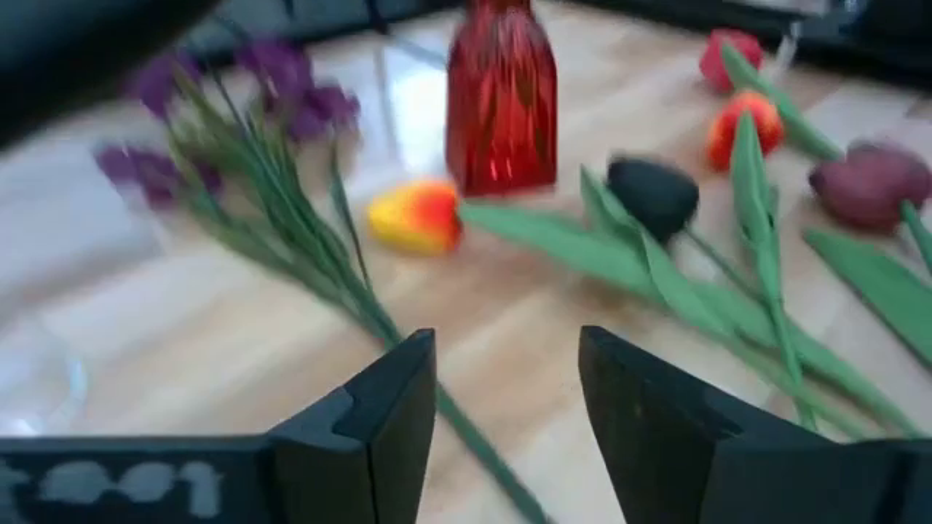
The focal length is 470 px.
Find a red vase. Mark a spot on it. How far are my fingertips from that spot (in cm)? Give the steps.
Where the fingertips would meet: pixel (512, 348), depth ≈ 11.0 cm
Red vase: pixel (503, 67), depth ≈ 21.9 cm
Forward = object depth − fingertip depth = 21.9 − 11.0 = 10.9 cm
Right of the fingertips ≈ 0.6 cm
Down from the fingertips ≈ -11.2 cm
Distance = √(forward² + right² + down²) = √(10.9² + 0.6² + (-11.2)²) = 15.6 cm
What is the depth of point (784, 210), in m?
0.233
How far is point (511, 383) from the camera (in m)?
0.163
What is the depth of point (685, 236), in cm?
21.6
